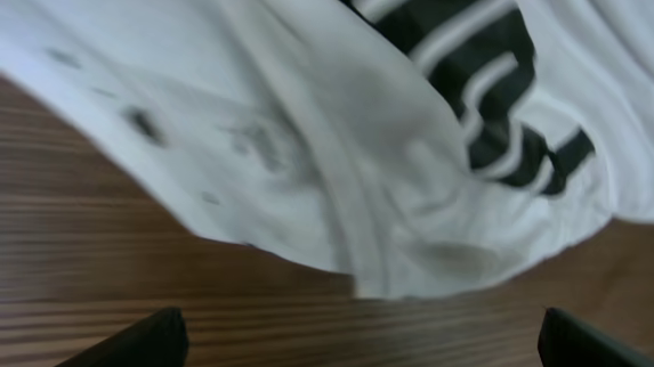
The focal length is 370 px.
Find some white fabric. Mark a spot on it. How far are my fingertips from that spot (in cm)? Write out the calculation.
Where the fingertips would meet: pixel (362, 325), depth: about 9.5 cm
White fabric: pixel (308, 166), depth: about 15.0 cm
Forward = object depth - fingertip depth = 15.0 - 9.5 = 5.5 cm
Right of the fingertips: about -2.2 cm
Down from the fingertips: about -4.5 cm
Distance = sqrt(forward^2 + right^2 + down^2) = sqrt(5.5^2 + (-2.2)^2 + (-4.5)^2) = 7.4 cm
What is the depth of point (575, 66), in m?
0.204
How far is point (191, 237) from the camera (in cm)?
13.7
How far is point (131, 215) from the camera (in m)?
0.125
